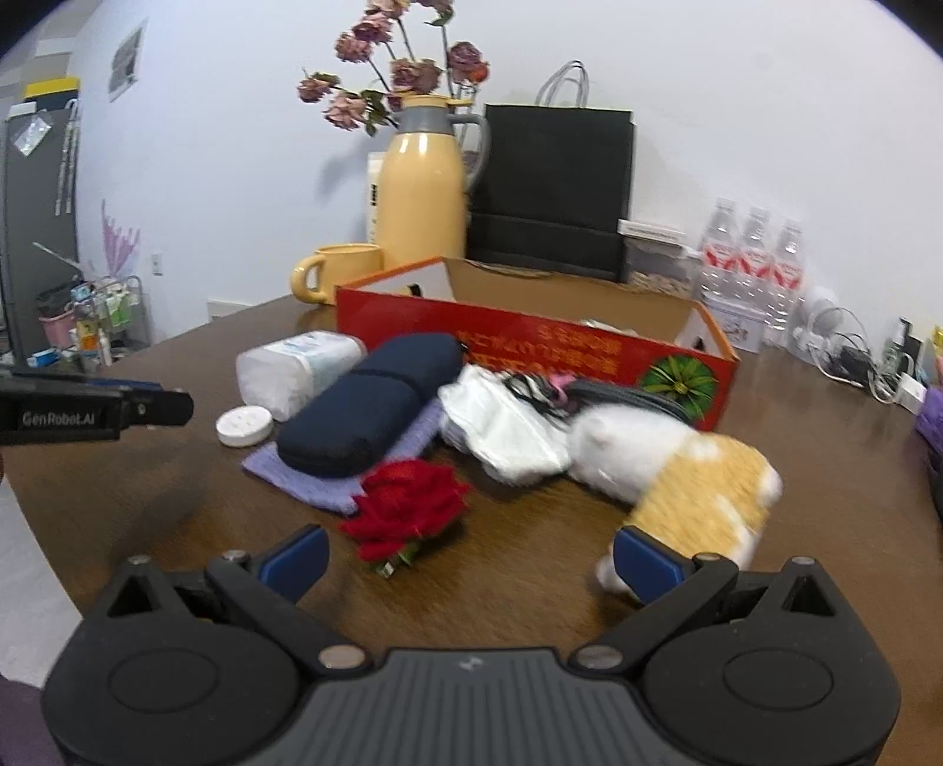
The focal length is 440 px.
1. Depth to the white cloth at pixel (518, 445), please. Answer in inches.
8.9 inches from the camera.
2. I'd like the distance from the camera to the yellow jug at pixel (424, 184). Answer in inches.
Maybe 21.6 inches.
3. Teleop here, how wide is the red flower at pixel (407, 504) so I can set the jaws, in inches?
I'd estimate 2.1 inches.
